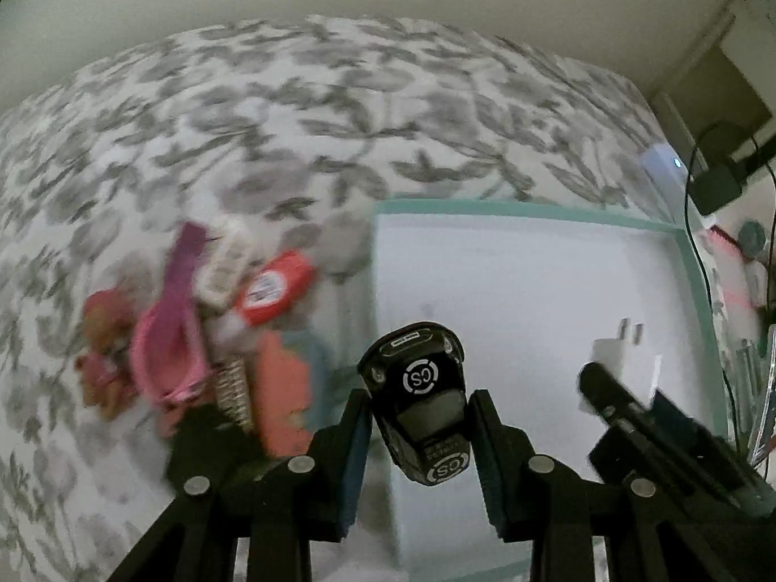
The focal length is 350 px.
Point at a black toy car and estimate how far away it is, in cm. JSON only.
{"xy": [421, 397], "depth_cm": 10.5}
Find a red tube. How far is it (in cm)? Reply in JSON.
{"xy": [271, 290], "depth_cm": 18.9}
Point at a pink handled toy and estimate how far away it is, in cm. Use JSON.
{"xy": [169, 340], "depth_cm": 15.5}
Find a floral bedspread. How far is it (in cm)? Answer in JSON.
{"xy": [247, 119], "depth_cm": 24.1}
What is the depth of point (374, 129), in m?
0.255
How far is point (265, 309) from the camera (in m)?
0.188
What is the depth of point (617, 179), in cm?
29.8
